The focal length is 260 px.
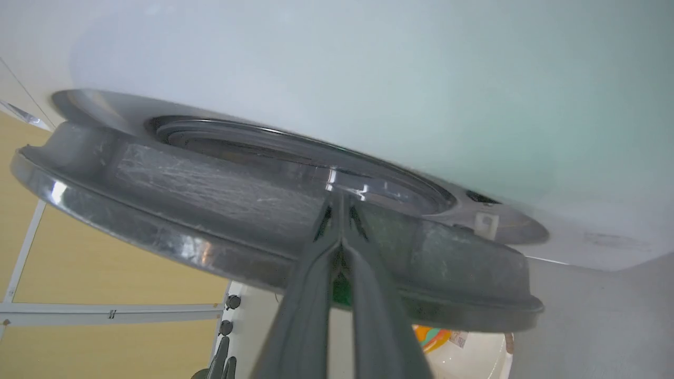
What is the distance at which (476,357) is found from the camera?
20.95 inches

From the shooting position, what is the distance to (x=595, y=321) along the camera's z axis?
433mm

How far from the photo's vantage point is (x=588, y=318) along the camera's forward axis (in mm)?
440

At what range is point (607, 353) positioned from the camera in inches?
16.18

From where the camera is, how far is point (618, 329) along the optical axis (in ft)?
1.347

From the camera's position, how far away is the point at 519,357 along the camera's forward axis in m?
0.491

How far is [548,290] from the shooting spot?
489 mm

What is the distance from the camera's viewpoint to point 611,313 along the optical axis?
1.384 ft
